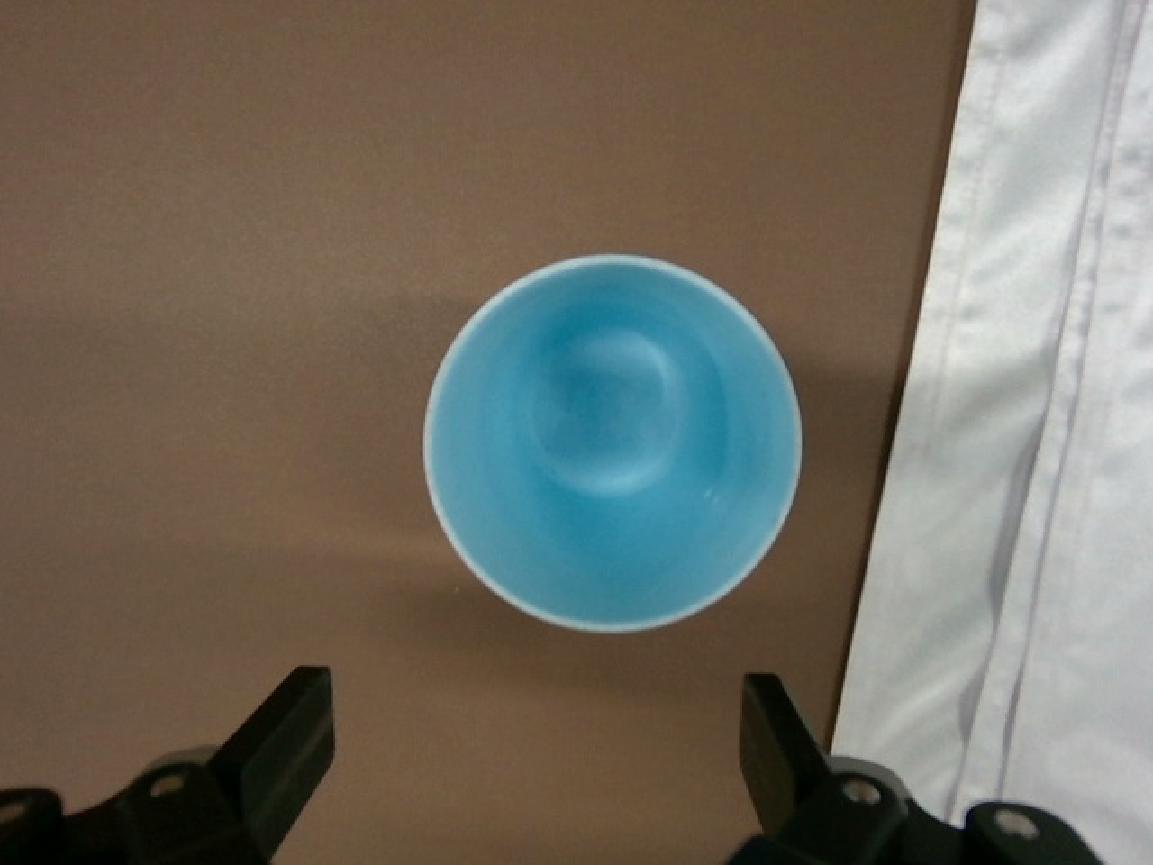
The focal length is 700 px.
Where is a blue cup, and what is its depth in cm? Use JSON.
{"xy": [615, 418], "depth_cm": 22.3}
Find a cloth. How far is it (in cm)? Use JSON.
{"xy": [998, 683], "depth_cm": 22.9}
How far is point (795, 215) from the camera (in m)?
0.214
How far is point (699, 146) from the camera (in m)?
0.212
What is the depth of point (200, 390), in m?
0.224
